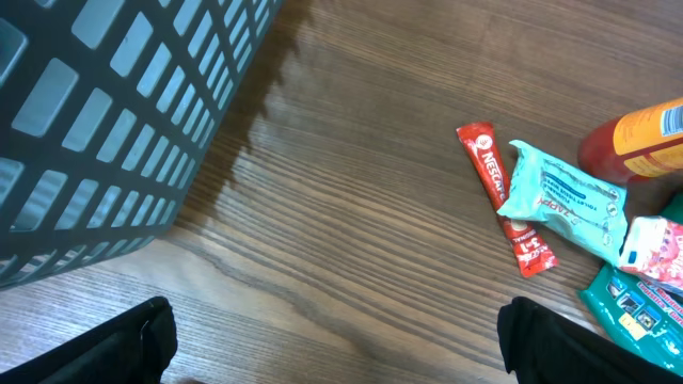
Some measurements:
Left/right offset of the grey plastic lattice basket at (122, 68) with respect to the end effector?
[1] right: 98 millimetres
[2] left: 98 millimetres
2
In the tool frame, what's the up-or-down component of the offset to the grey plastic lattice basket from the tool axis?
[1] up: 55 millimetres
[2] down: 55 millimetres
1
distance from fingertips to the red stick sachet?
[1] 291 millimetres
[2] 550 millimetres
1
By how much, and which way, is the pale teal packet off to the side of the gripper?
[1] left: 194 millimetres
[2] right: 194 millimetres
2
